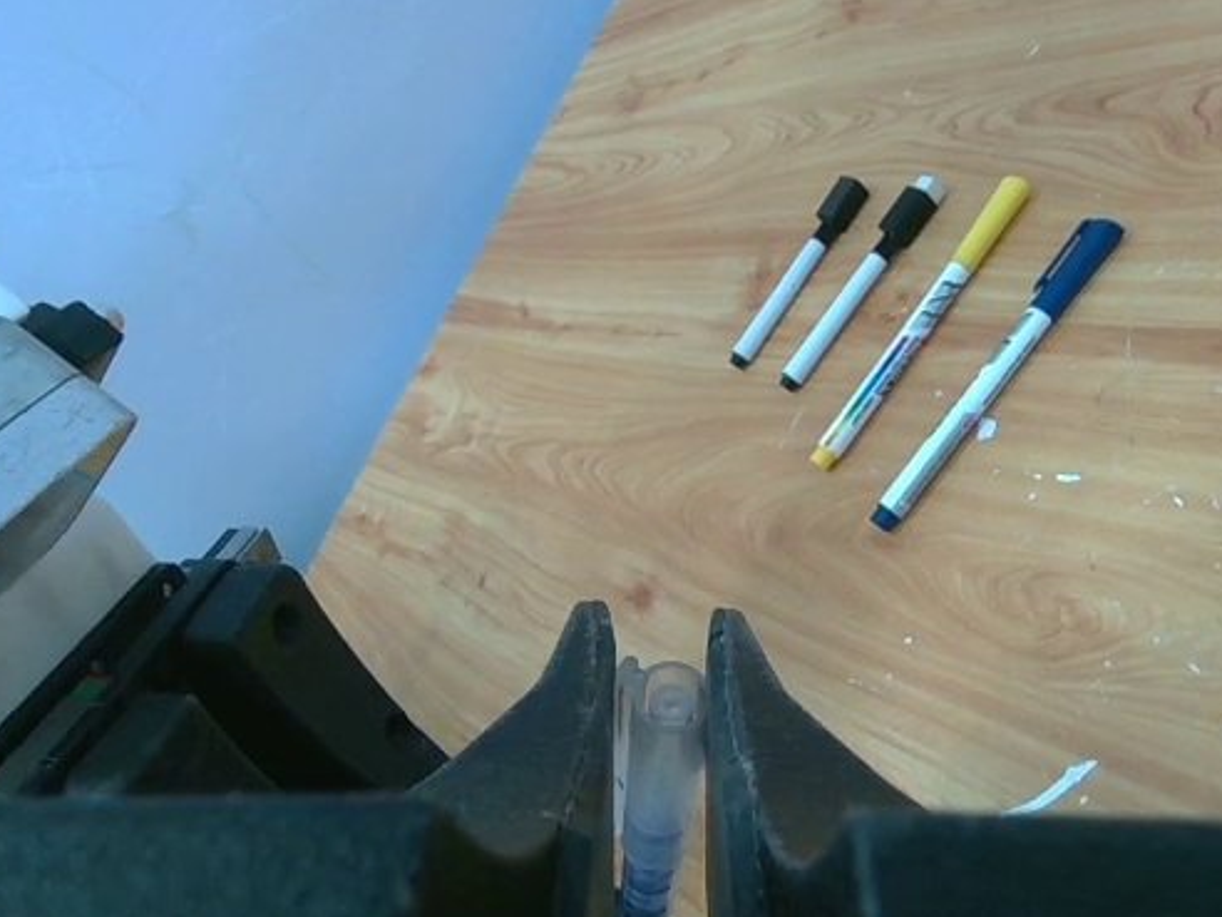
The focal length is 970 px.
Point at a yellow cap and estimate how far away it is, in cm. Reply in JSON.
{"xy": [1012, 195], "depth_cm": 38.9}
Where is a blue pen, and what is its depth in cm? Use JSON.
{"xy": [1094, 239], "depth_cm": 35.3}
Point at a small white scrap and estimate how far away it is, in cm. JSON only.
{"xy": [1076, 774], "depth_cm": 28.8}
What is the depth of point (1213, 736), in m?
0.268
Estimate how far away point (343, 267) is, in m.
0.730
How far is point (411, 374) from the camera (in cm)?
77.9
